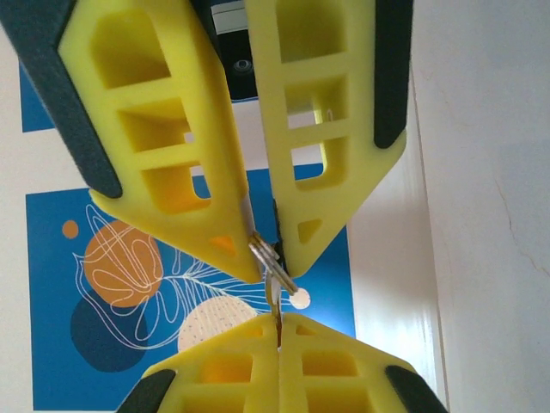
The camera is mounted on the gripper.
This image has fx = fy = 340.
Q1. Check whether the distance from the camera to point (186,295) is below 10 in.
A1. no

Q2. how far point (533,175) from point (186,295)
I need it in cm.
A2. 50.2 cm

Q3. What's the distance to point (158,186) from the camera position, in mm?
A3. 70 mm

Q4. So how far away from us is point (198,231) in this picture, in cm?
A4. 7.1 cm

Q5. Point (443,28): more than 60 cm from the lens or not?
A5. no

